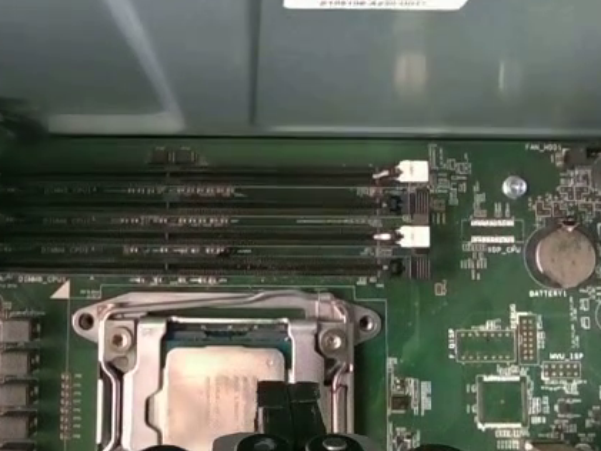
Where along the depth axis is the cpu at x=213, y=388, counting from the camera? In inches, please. ~7.2 inches
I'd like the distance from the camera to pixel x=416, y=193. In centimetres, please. ~18.4 centimetres
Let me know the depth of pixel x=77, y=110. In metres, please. ~0.173 metres
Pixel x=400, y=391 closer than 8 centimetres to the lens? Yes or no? No
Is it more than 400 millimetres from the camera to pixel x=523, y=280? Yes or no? No
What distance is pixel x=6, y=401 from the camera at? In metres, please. ~0.177 metres
